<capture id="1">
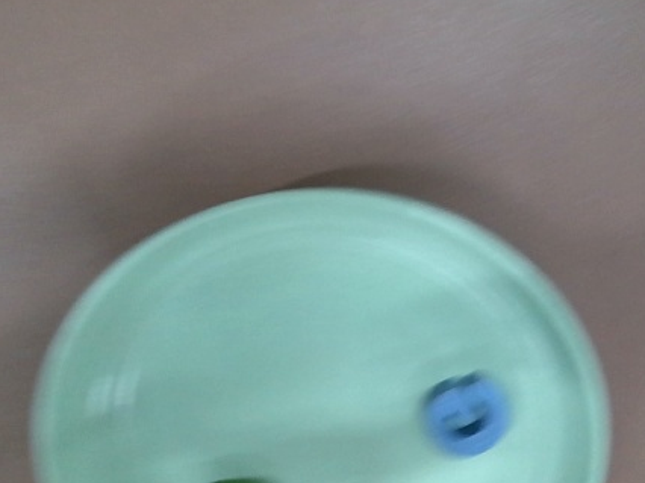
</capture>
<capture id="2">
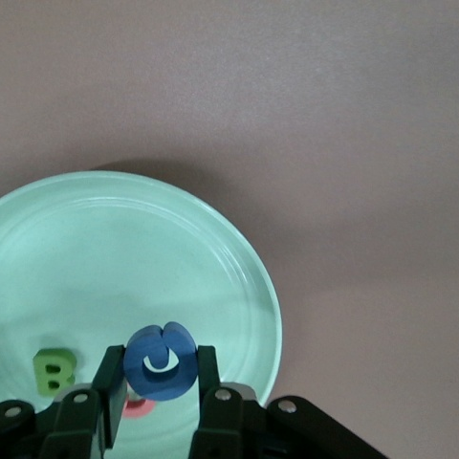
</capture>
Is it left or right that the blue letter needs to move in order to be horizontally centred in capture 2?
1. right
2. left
1.
